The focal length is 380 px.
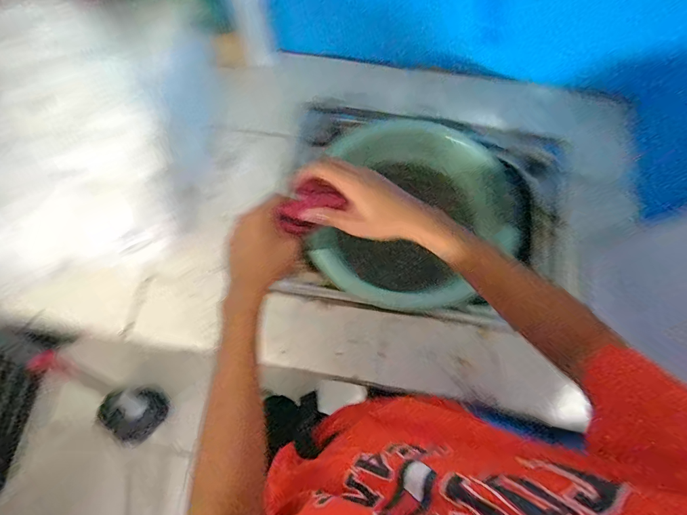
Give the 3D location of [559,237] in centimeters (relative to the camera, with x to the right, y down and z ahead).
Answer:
(36.8, -3.4, 65.2)

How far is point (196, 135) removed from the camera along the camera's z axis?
65.4cm

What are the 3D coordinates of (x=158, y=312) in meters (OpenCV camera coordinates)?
(-0.319, 0.094, 0.663)

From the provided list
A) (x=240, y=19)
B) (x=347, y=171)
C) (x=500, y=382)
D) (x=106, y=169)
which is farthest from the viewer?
(x=240, y=19)

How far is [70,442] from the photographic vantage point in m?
1.30

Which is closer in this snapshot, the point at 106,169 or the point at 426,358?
the point at 106,169

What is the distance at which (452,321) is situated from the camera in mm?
611

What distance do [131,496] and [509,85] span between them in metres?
1.53

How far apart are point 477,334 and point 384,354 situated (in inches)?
5.86

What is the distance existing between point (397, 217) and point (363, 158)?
13.61 inches

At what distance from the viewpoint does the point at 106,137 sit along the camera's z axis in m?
0.49

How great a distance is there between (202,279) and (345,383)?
30.5 cm

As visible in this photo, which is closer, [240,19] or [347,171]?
[347,171]

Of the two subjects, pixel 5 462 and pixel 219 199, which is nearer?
pixel 219 199

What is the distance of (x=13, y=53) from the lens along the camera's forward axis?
42.6cm

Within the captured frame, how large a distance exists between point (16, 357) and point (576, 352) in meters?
1.65

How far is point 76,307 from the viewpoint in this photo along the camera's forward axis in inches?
25.33

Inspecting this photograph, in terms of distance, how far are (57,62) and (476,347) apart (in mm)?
662

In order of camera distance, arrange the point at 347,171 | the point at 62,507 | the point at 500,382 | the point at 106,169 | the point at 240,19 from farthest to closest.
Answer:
the point at 62,507
the point at 240,19
the point at 500,382
the point at 106,169
the point at 347,171

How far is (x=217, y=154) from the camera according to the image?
2.232 ft

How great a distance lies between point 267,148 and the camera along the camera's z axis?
2.336 ft

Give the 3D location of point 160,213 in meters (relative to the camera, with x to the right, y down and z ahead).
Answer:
(-0.280, -0.068, 0.587)

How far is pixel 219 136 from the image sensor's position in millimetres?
679
